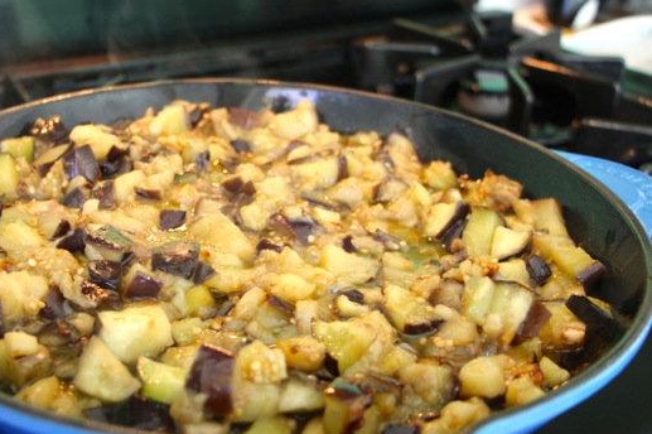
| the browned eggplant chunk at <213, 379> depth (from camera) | 33.1 centimetres |
